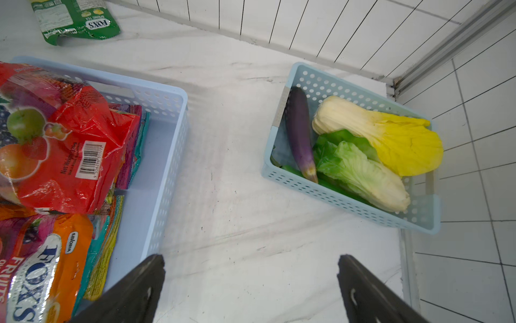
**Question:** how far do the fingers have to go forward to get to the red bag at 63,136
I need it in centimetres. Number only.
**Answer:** 15.3

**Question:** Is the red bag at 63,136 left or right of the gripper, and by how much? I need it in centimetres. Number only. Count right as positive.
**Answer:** -23.9

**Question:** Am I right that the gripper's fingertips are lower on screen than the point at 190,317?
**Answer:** no

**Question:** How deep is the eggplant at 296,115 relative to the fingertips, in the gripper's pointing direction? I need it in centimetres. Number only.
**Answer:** 28.1

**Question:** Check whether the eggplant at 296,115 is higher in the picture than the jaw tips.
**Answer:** yes

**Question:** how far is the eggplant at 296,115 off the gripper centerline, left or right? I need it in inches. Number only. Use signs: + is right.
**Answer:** 3.3

